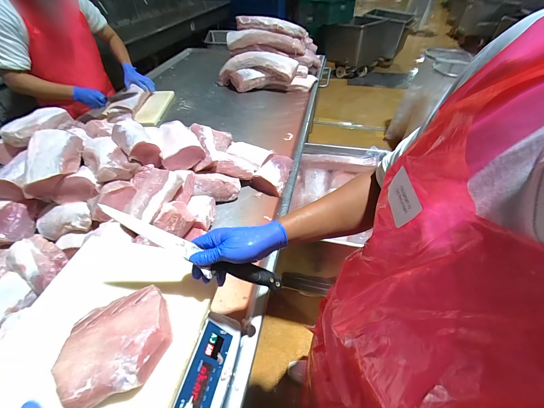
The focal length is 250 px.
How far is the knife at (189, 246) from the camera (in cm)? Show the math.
Edges: (101, 209), (281, 282)
Actual span across the view ~ 31.4 cm
Apparent span = sqrt((281 - 101)**2 + (282 - 209)**2) = 194 px
Depth = focal length * actual span / apparent span = 250 * 31.4 / 194 = 40.5 cm
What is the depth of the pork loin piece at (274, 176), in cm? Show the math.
Edges: (282, 155), (266, 194)
Actual span across the view ~ 15.6 cm
Apparent span = sqrt((282 - 266)**2 + (194 - 155)**2) = 42 px
Depth = focal length * actual span / apparent span = 250 * 15.6 / 42 = 92.9 cm
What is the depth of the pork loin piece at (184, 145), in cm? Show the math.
Edges: (179, 121), (179, 170)
Actual span across the view ~ 15.4 cm
Apparent span = 170 - 121 = 49 px
Depth = focal length * actual span / apparent span = 250 * 15.4 / 49 = 78.6 cm
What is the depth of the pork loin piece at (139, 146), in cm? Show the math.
Edges: (118, 121), (158, 167)
Actual span across the view ~ 18.2 cm
Apparent span = sqrt((158 - 118)**2 + (167 - 121)**2) = 61 px
Depth = focal length * actual span / apparent span = 250 * 18.2 / 61 = 74.6 cm
